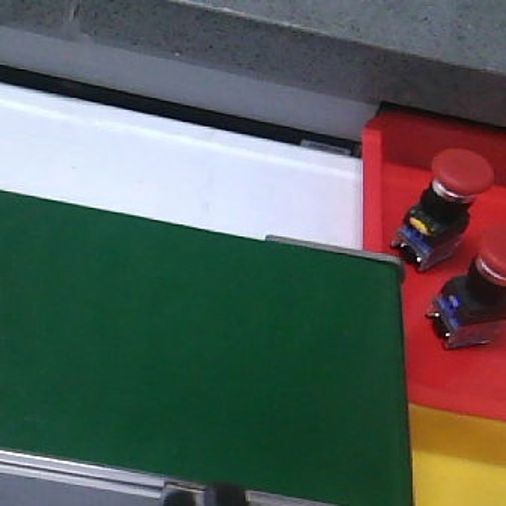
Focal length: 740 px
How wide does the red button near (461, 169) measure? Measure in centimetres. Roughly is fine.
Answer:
4 cm
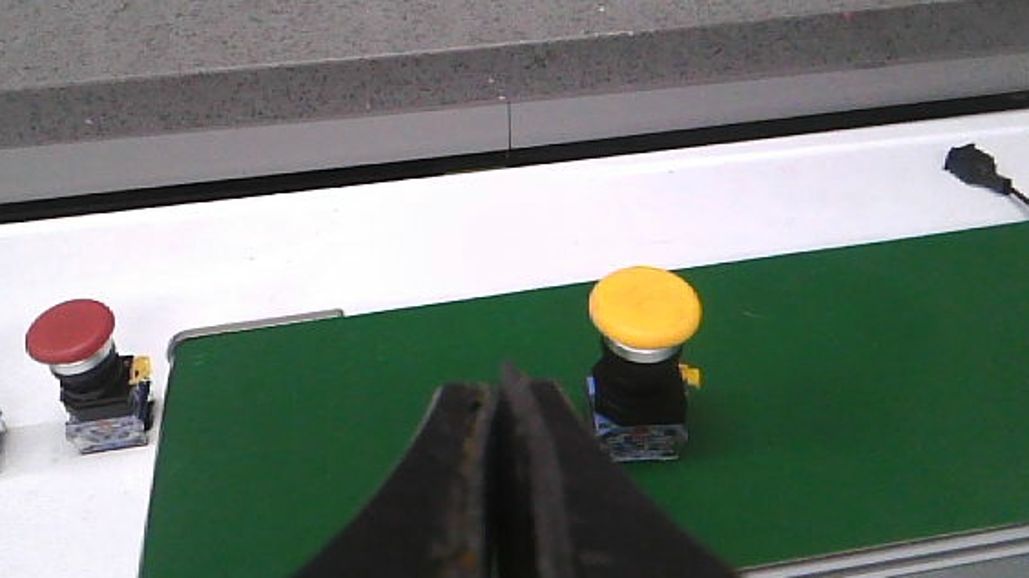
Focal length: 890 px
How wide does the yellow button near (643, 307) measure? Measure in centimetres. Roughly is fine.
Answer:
4 cm
